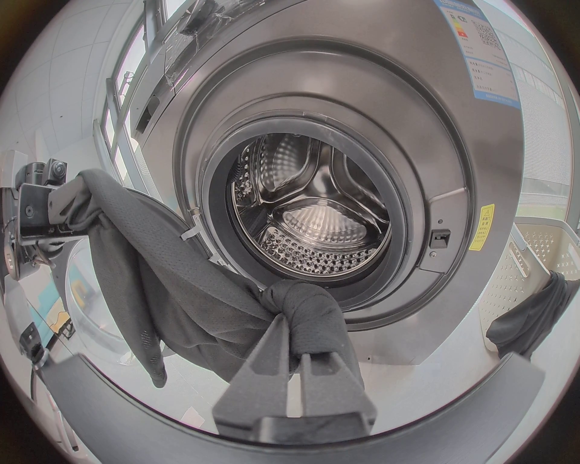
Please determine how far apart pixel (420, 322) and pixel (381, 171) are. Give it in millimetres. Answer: About 257 mm, straight-line.
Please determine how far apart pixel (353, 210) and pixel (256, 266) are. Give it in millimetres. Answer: About 321 mm, straight-line.
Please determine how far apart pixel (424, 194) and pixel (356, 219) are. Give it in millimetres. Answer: About 360 mm, straight-line.
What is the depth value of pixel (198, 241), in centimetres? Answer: Its depth is about 30.0 cm.
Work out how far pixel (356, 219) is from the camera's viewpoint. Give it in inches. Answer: 18.5 in or so.
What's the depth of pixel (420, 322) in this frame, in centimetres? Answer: The camera is 19.3 cm from pixel (420, 322).
